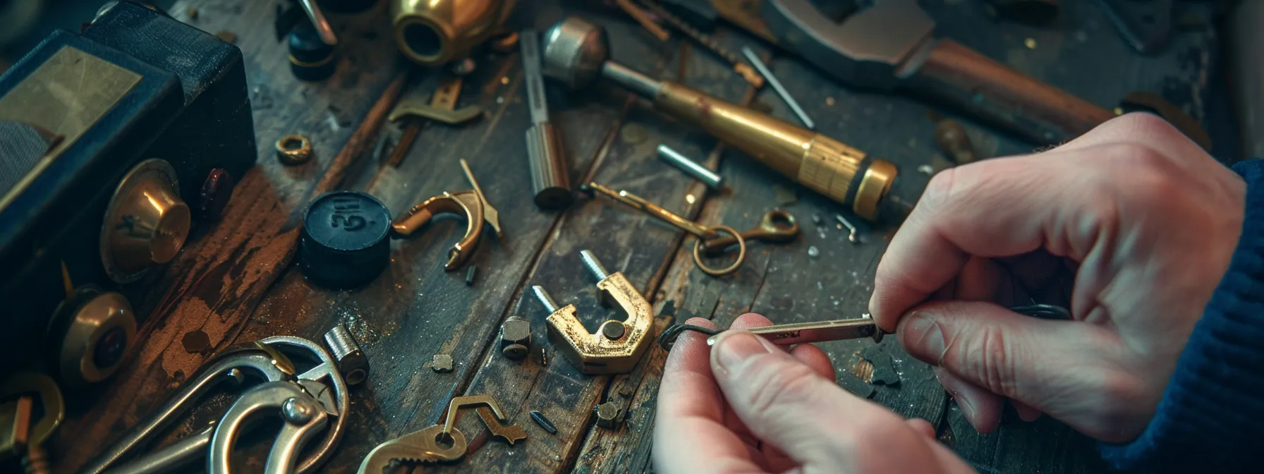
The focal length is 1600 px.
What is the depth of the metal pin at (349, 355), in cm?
55.2
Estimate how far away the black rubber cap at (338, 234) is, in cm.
57.4
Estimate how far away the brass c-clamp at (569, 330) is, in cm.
56.3
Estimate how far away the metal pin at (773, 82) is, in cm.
66.9
